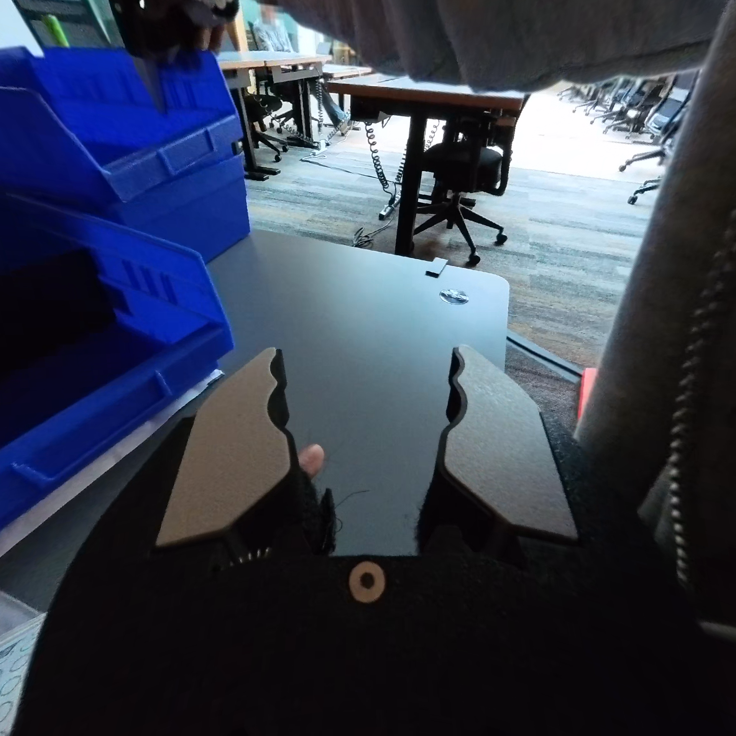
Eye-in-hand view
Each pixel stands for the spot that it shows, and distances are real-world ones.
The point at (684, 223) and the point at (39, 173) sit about 18 in from each other.
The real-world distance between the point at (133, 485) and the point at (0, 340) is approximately 12 in.
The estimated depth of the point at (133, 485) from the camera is 3 in.
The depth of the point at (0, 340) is 10 in.
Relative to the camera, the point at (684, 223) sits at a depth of 5 in.
